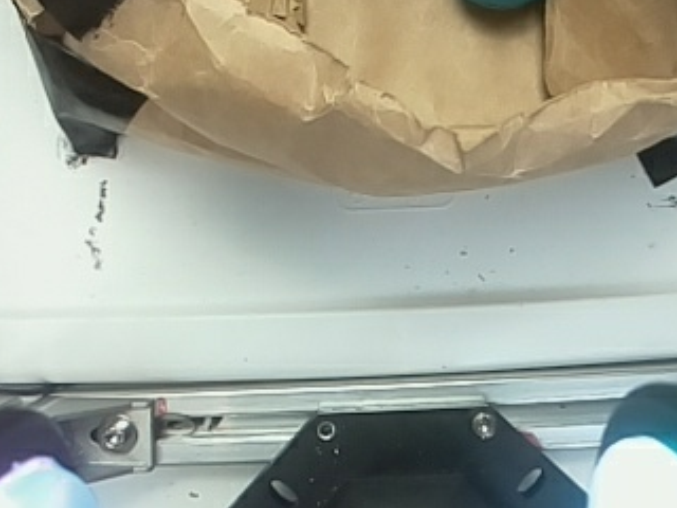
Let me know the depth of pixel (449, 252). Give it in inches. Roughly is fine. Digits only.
11

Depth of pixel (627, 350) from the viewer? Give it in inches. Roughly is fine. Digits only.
11

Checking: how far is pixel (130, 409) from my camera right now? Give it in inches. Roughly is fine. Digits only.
11

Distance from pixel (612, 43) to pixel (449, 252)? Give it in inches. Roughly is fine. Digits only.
4

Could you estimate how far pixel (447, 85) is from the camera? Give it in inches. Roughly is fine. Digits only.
11

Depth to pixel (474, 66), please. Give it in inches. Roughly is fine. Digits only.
11

